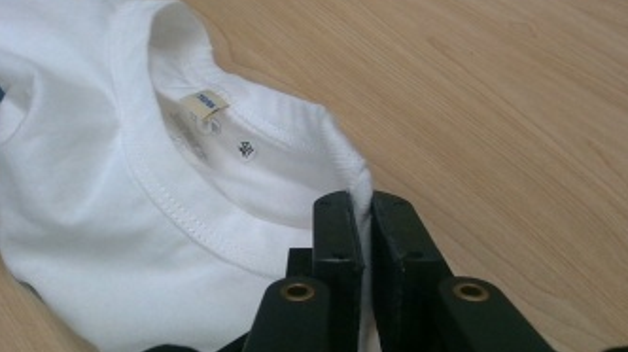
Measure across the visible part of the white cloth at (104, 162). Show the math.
Real size: about 11.9 cm
Edge pixels: (15, 277), (206, 34)
Size in pixels = sqrt((206 - 15)^2 + (277 - 34)^2) = 309 px
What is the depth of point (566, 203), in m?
0.22
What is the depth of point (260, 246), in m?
0.12
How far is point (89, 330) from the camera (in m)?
0.13
